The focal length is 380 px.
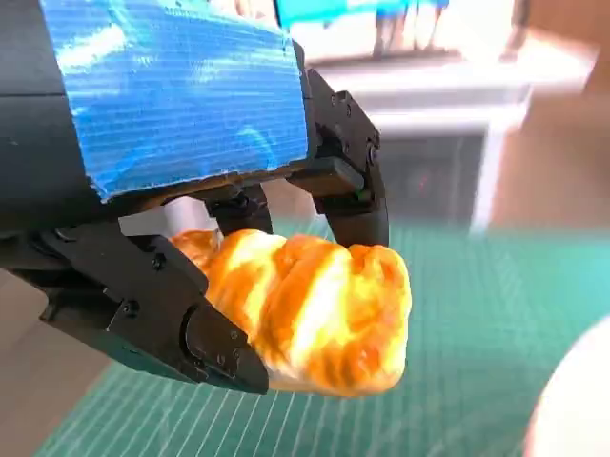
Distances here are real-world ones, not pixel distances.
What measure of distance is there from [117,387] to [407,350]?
7.28 inches

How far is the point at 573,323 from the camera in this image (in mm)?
249

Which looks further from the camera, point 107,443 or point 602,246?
point 602,246

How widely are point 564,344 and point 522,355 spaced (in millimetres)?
31

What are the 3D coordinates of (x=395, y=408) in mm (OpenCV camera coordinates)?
(51, 99, 206)

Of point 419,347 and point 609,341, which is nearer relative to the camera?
point 609,341

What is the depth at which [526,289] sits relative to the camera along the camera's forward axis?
28.2cm

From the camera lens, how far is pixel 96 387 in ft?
0.765

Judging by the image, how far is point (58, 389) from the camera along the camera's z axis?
0.234 meters

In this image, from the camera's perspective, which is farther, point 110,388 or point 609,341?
point 110,388

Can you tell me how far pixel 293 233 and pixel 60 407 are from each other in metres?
0.235

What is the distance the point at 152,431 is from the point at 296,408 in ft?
0.265

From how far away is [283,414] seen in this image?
208mm

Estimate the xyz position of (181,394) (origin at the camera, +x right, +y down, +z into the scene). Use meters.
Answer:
(-0.074, 0.099, 0.224)

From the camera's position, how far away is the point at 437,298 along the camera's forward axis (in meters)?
0.282

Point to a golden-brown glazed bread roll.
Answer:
(314,309)

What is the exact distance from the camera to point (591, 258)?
0.308 metres

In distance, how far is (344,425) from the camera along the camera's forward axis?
20.0 centimetres
